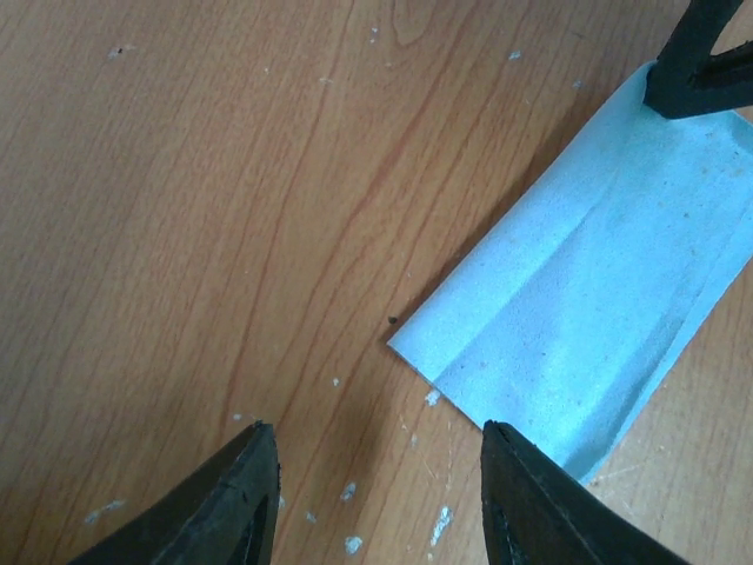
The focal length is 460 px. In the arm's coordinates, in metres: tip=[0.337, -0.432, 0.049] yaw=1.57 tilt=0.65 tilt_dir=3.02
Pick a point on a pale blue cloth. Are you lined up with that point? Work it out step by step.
Pale blue cloth: at (553, 334)
Spot straight below the gripper: (368, 435)
Error right in the picture ≈ 0.054 m
Error up in the picture ≈ 0.028 m
Picture right, in the arm's axes = (cos(yaw), sin(yaw)) = (cos(1.57), sin(1.57)) = (0.001, 1.000)
Picture up, in the arm's axes = (-sin(yaw), cos(yaw)) = (-1.000, 0.001)
Move = error right * picture right + error up * picture up = 0.054 * (0.001, 1.000) + 0.028 * (-1.000, 0.001) = (-0.028, 0.054) m
Target = tip + move = (0.337, -0.432) + (-0.028, 0.054) = (0.309, -0.378) m
Distance to move = sqrt((-0.028)^2 + 0.054^2) = 0.061 m
Lined up (within 0.02 m)? 0.061 >= 0.02, so no
